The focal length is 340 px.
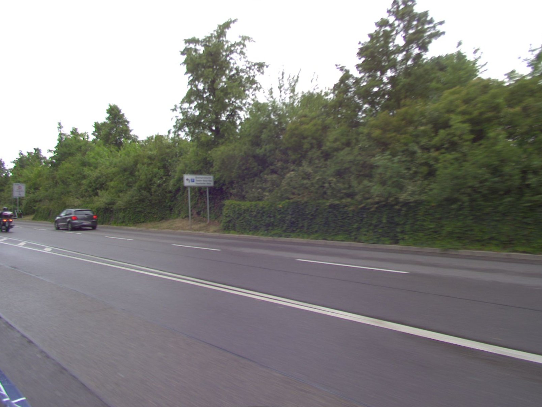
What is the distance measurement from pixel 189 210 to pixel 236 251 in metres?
11.2

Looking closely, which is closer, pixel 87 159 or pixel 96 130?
pixel 87 159

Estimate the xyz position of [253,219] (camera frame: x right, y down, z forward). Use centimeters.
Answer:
(-79, 70, 1548)

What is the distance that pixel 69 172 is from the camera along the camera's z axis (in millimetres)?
33246

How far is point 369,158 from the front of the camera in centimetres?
1303

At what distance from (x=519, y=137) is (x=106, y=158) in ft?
114

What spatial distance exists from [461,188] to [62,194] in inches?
1351

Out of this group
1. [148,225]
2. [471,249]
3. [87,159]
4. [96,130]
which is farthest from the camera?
[96,130]

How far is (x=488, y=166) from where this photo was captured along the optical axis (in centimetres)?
990

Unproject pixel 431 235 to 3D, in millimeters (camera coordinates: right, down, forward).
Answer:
(4887, 948, 10534)

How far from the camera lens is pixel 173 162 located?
24925 mm

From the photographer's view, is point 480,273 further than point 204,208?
No

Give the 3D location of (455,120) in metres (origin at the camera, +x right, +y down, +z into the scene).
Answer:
(5.45, -2.39, 10.22)

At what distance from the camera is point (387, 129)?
43.6ft

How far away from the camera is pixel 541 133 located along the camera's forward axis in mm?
9642

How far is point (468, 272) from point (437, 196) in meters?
3.84

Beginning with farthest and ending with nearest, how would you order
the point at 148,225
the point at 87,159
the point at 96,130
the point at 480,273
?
the point at 96,130
the point at 87,159
the point at 148,225
the point at 480,273

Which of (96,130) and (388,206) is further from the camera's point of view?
(96,130)

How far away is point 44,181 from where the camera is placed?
44.2 metres

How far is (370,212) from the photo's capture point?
39.2 feet

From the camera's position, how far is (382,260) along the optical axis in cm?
893

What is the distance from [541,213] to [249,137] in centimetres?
1294

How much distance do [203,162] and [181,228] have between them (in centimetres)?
434
